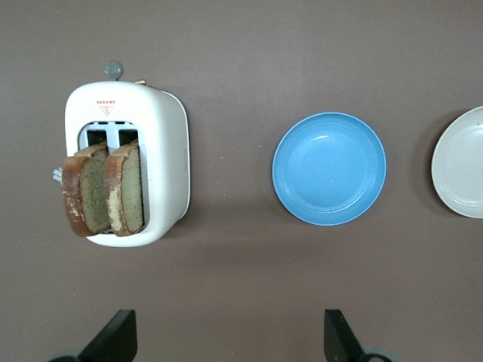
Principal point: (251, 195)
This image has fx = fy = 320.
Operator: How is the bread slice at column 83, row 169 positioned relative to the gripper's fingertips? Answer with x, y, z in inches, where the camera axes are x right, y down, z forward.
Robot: -7.0, -3.6, 7.5
